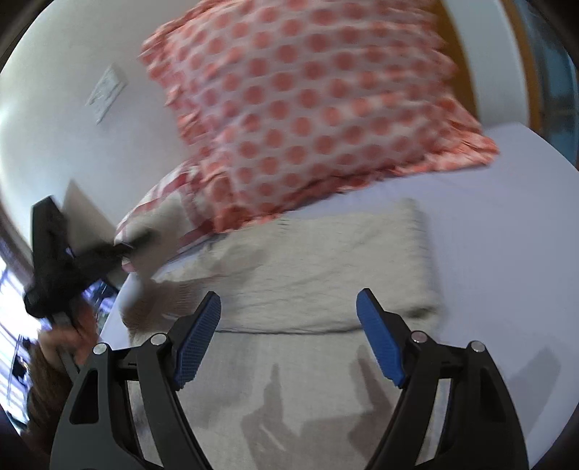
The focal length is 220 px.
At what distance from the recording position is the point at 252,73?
0.808ft

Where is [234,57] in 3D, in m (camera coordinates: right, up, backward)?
(-0.076, 0.248, -0.232)

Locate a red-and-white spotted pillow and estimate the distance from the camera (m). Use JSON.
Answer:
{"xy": [318, 109], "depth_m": 0.271}

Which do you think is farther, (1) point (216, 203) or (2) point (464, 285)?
(1) point (216, 203)

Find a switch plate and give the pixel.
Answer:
(107, 92)

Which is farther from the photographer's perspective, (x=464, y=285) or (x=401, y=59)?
(x=401, y=59)

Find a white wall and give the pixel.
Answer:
(72, 109)

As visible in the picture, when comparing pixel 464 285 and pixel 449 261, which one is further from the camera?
pixel 449 261

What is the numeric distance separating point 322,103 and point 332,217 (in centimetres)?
16.4

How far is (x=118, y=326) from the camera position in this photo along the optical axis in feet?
1.402

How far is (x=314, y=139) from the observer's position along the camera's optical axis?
0.296 m

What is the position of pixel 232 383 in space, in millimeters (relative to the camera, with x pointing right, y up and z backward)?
(-64, -166, -204)

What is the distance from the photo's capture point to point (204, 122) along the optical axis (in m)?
0.322

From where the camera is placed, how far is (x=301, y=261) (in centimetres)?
28.5

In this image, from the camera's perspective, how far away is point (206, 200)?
1.292 feet

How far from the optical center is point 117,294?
2.615 feet

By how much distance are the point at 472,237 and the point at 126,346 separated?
0.640 metres

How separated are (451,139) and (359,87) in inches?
7.21

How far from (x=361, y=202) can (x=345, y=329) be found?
0.189 metres

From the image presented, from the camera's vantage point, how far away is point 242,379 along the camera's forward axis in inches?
7.99
